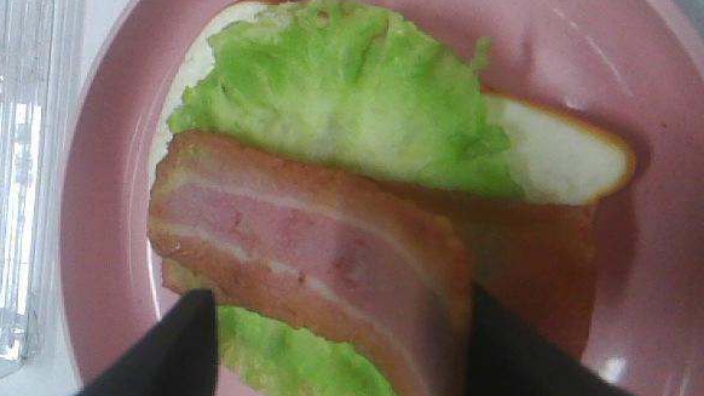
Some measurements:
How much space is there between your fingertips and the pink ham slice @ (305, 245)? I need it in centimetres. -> around 3.7 cm
